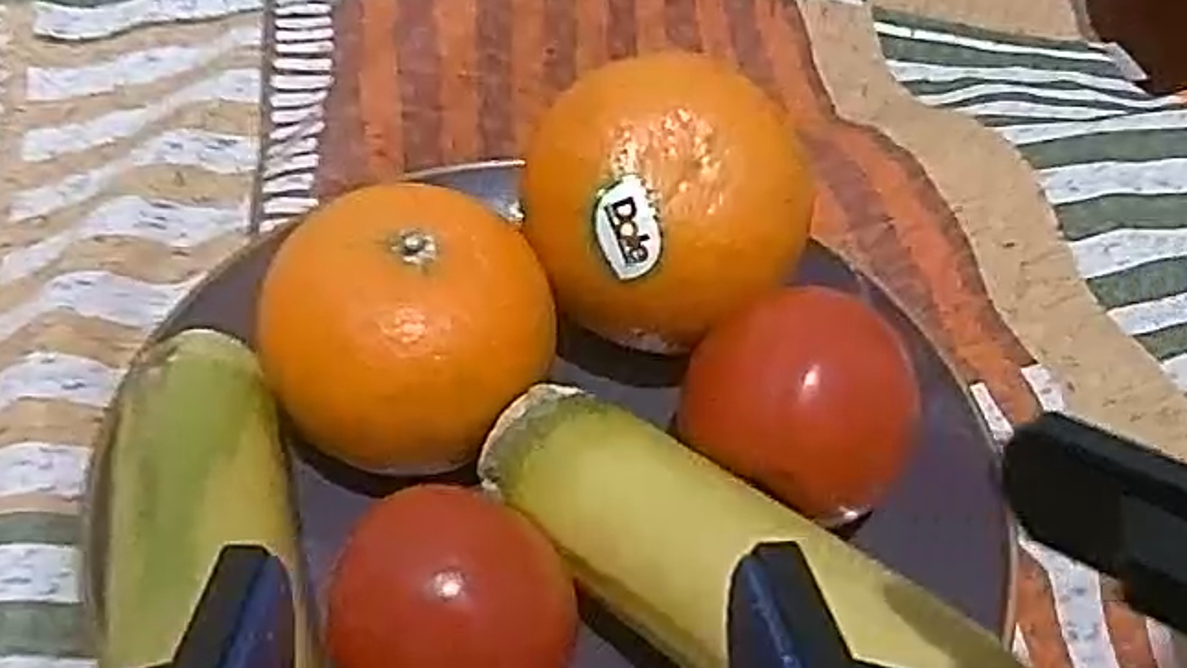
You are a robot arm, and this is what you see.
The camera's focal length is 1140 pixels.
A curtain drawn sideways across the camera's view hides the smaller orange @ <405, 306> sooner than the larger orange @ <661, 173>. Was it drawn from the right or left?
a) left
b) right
a

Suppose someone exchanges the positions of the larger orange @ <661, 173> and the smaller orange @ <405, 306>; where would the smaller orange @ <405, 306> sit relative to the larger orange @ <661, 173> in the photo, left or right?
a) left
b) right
b

